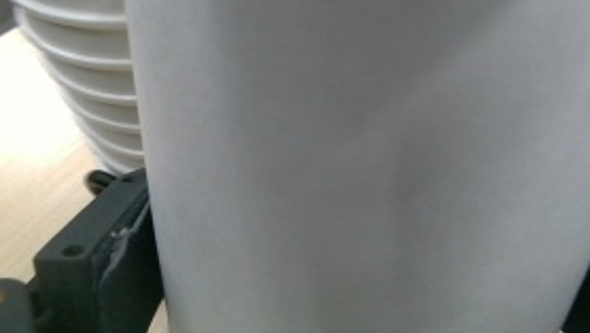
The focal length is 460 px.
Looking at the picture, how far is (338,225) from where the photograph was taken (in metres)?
0.053

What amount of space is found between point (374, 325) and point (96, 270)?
3.7 centimetres

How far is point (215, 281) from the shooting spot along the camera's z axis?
0.207ft

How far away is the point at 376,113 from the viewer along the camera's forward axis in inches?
1.83

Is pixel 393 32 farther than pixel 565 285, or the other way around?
pixel 565 285

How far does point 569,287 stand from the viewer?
0.212 feet

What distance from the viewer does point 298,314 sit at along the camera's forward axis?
0.199 feet

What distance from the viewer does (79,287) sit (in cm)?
6.1

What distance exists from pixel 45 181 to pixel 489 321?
1.174ft

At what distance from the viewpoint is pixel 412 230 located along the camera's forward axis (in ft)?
0.173

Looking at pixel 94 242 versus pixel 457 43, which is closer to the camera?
pixel 457 43

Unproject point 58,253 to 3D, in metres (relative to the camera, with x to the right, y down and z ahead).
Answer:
(-0.032, 0.012, 0.062)

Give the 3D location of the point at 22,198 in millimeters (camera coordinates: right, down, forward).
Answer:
(-200, 23, 338)

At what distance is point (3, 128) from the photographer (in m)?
0.381

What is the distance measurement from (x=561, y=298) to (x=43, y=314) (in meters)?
0.071

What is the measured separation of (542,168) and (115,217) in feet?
0.198

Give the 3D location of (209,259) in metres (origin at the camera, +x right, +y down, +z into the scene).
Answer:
(-0.011, 0.012, 0.062)

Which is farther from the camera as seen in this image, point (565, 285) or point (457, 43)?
point (565, 285)

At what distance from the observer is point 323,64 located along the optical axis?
4.5 centimetres

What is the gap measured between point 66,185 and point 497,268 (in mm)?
350

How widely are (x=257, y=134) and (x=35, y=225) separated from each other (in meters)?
0.329
